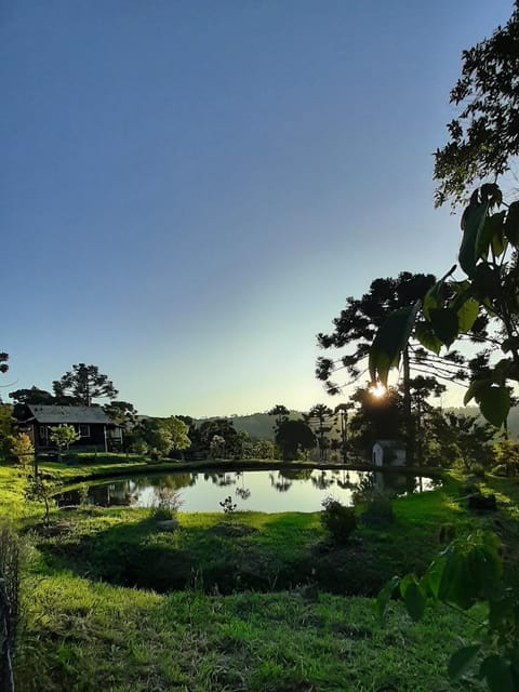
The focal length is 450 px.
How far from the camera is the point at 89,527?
8.42 metres

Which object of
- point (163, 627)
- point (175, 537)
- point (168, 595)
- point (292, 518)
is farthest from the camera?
point (292, 518)

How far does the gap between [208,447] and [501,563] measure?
34125mm

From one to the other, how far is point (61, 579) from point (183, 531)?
138 inches

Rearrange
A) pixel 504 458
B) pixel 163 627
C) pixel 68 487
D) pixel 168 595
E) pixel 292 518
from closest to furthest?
pixel 163 627, pixel 168 595, pixel 292 518, pixel 504 458, pixel 68 487

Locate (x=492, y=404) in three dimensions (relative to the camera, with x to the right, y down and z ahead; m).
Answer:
(0.36, 0.09, 0.69)

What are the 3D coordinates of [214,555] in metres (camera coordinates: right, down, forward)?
(-0.67, 3.11, 6.73)

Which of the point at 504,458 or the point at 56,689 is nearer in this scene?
the point at 56,689

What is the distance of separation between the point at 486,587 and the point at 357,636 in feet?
11.0

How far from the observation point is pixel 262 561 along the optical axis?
6418mm

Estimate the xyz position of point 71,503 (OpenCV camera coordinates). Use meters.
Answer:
(-5.38, 4.51, 13.00)

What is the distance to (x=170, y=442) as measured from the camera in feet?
102

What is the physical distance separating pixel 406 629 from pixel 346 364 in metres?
17.2

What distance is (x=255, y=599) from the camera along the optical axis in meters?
4.25

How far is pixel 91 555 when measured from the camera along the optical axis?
6.93 m

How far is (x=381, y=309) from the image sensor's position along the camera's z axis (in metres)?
19.2

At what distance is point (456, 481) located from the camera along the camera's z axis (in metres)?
14.8

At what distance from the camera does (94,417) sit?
33.4 m

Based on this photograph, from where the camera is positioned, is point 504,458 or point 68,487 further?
point 68,487

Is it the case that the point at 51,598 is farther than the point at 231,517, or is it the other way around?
the point at 231,517

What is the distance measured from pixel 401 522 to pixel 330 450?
26369mm

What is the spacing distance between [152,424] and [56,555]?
25595mm

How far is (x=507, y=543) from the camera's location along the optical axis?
671 centimetres
